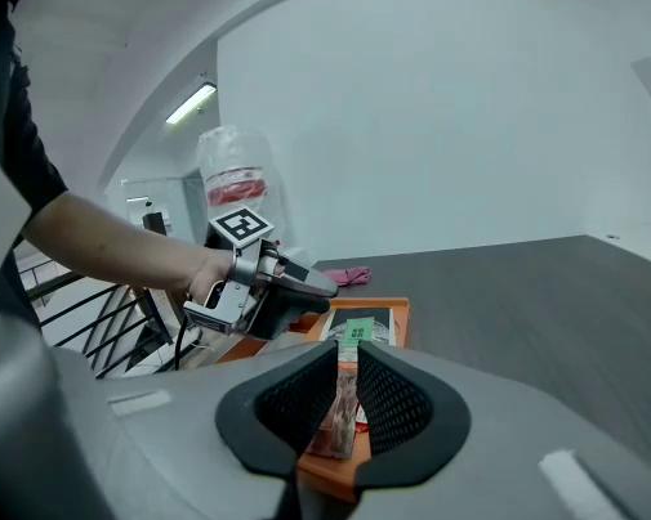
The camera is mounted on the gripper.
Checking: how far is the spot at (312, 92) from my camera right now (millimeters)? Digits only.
591
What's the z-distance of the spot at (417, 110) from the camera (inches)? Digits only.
19.5
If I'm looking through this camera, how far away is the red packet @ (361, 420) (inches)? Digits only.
5.2
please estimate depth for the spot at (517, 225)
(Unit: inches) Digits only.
19.5
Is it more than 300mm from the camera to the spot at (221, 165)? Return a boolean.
True
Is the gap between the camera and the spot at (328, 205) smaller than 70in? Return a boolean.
True
